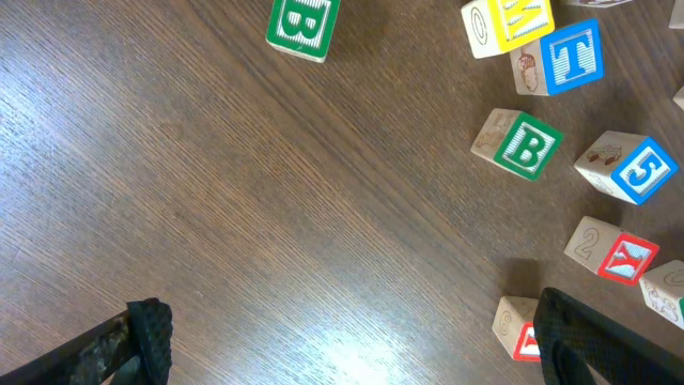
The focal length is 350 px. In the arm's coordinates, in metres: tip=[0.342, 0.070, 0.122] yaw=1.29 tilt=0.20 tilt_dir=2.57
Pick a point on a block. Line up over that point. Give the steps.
Block: pixel (625, 165)
Spot straight below the gripper: (328, 191)
Error right in the picture ≈ 0.170 m
Error up in the picture ≈ 0.024 m
Picture right, in the arm's axes = (cos(yaw), sin(yaw)) = (cos(1.29), sin(1.29)) = (0.277, 0.961)
Picture up, in the arm's axes = (-sin(yaw), cos(yaw)) = (-0.961, 0.277)
Move = error right · picture right + error up · picture up = 0.170 · (0.277, 0.961) + 0.024 · (-0.961, 0.277) = (0.024, 0.170) m
New position = tip + move = (0.342, 0.070) + (0.024, 0.170) = (0.366, 0.240) m
Distance to move = √(0.024² + 0.170²) = 0.172 m
Lined up before moving (within 0.02 m)? 0.172 ≥ 0.02, so no
